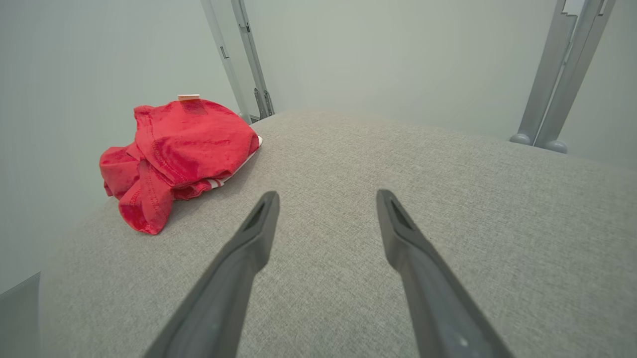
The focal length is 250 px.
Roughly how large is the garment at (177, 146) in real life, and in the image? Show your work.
Physical span ≈ 18.6 cm
Opposite edges: (112, 195), (228, 109)
Span in pixels = √((228 - 112)² + (195 - 109)²) = 144 px
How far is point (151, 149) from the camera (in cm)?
25.0
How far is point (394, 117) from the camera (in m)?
0.736
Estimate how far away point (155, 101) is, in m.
0.696
